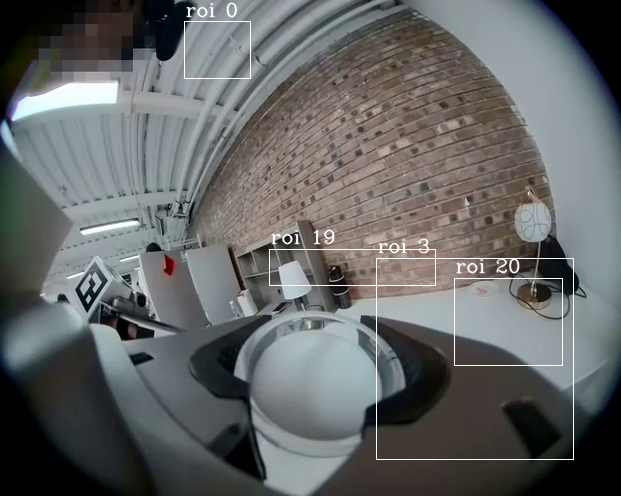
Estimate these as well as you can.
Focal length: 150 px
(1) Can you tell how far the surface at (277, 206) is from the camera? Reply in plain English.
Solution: 1134 mm.
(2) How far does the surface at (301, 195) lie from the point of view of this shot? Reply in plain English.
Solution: That's 975 mm.
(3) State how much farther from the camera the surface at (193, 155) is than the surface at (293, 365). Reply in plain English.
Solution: My estimate is 1314 mm.
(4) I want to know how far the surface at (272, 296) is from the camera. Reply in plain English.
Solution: 1407 mm or so.
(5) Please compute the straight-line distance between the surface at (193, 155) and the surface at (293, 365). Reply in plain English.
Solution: Straight line: 2346 mm.
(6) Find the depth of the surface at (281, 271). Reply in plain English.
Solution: The camera is 759 mm from the surface at (281, 271).
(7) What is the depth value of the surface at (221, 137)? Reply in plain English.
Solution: Somewhere near 1198 mm.
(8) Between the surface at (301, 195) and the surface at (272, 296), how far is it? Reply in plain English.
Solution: 1020 mm
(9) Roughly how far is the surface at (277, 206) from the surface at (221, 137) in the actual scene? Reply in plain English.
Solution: ~1088 mm
